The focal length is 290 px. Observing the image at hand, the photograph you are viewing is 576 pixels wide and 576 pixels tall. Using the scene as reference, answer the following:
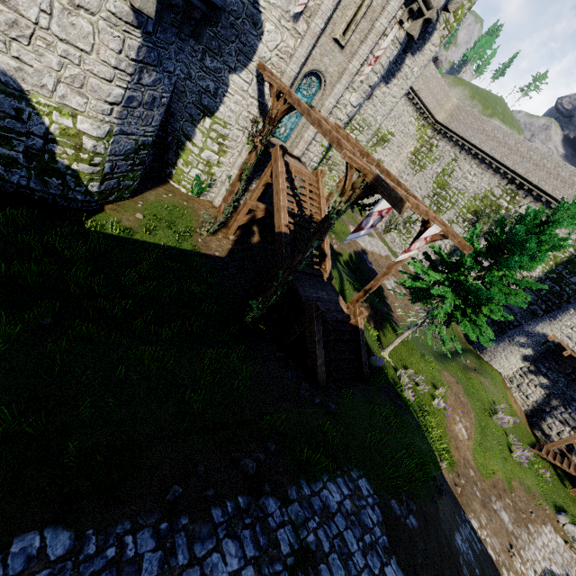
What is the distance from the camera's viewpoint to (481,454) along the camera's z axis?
16.0 metres

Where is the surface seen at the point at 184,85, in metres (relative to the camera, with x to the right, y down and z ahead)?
(-5.19, -10.22, 14.50)

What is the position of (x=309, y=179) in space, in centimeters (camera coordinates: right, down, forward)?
(116, -592, 1573)

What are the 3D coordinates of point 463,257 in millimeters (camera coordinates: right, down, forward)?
(7845, -1351, 12906)

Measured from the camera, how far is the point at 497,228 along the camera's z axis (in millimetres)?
13219

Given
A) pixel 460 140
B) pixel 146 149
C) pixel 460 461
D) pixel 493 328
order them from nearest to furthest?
pixel 146 149
pixel 460 461
pixel 493 328
pixel 460 140

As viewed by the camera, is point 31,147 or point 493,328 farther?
point 493,328

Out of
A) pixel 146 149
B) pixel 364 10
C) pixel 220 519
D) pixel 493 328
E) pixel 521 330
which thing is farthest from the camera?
pixel 493 328

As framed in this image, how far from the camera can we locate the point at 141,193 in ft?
48.2

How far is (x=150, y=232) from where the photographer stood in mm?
13047

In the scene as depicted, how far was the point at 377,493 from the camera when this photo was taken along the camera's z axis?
7.11 meters

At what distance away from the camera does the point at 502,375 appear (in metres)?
25.5

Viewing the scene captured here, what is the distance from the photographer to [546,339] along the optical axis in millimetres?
23703

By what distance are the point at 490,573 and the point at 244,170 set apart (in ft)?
59.4

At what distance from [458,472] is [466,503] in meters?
1.53

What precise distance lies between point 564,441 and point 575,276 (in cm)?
1374

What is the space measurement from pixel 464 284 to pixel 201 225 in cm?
1280

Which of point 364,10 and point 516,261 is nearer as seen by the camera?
point 516,261

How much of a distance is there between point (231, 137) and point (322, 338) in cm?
1202

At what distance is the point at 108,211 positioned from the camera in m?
12.3

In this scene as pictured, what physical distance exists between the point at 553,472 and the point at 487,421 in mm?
7430

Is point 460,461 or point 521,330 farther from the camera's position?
point 521,330

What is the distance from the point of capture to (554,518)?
16.8m
